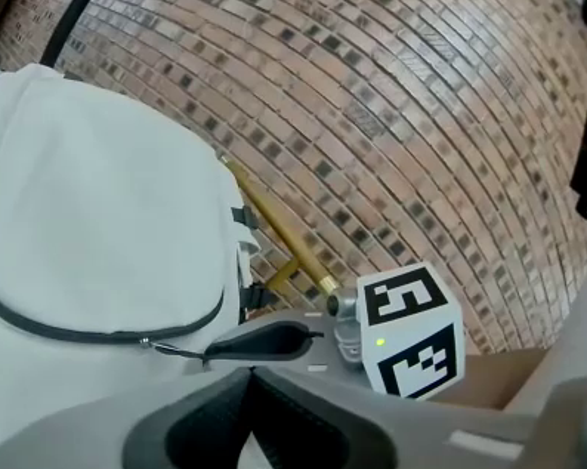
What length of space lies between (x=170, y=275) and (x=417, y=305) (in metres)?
0.197

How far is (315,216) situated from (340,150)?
8.18 inches

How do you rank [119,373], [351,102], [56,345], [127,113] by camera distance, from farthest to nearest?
[351,102]
[127,113]
[119,373]
[56,345]

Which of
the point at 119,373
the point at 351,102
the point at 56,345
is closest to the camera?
the point at 56,345

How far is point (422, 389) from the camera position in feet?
0.386

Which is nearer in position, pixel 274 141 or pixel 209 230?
pixel 209 230

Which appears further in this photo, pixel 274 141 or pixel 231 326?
pixel 274 141

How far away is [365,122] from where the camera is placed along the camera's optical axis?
61.8 cm

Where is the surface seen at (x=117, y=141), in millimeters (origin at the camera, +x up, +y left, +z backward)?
(105, 178, -184)

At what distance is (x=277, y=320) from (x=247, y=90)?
2.234ft

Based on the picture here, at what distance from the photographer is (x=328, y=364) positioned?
0.475 ft

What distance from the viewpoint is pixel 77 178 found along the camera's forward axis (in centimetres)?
13.7

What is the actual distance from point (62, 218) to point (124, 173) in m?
0.079

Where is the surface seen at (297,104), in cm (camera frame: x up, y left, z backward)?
(38.0, -2.2, -62.3)

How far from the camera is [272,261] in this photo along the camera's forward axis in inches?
29.22

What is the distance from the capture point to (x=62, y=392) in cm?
8.5

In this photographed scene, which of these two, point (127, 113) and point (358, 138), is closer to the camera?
point (127, 113)

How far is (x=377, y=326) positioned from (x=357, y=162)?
59.6 cm

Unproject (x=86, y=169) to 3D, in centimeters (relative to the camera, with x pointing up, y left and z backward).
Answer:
(6.5, 18.0, -14.7)

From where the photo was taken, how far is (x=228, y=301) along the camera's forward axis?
0.243 meters

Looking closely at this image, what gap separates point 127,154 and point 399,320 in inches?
10.95

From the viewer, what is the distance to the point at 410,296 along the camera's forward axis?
0.140 m

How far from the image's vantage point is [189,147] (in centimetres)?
28.0
